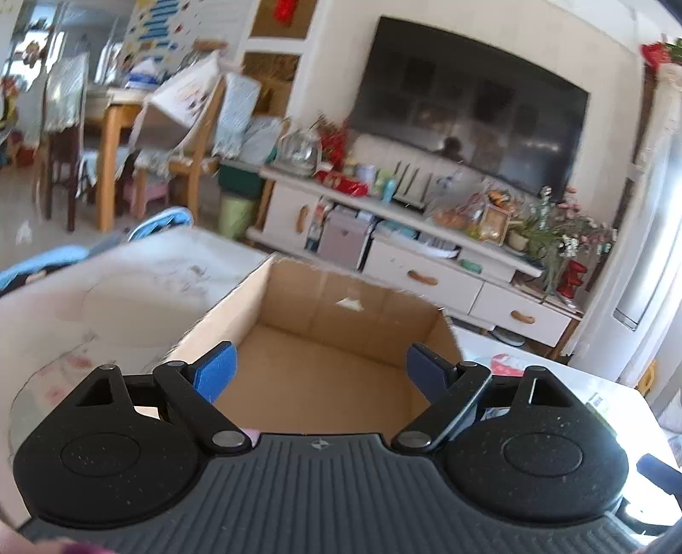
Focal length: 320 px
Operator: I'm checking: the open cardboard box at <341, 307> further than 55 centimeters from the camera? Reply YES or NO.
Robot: NO.
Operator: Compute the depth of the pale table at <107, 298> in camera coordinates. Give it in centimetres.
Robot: Approximately 36.5 centimeters.
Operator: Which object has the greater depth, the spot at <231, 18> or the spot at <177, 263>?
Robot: The spot at <231, 18>.
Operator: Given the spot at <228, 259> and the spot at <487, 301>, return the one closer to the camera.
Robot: The spot at <228, 259>.
